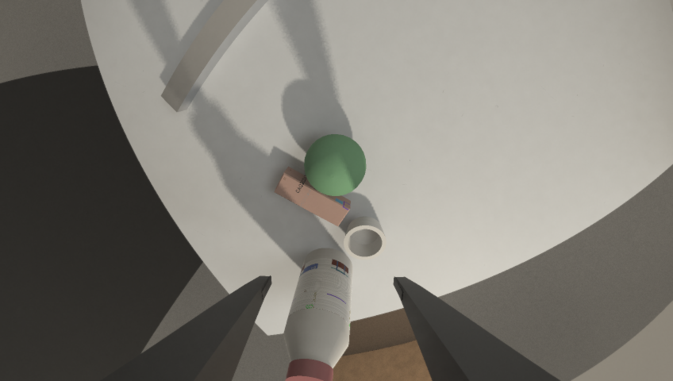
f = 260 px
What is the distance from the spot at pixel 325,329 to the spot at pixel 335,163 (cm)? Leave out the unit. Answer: 11
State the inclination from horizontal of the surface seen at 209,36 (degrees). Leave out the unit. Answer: 0
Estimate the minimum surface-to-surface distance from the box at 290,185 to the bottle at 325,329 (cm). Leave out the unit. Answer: 3
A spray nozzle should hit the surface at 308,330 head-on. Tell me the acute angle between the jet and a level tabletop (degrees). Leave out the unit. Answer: 24
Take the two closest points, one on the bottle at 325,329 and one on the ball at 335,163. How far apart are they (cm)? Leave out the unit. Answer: 7
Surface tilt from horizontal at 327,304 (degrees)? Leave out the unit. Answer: 90
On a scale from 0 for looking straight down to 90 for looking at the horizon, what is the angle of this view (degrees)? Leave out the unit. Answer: 24
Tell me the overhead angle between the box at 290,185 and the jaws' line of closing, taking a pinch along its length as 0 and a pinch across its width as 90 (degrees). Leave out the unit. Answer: 29
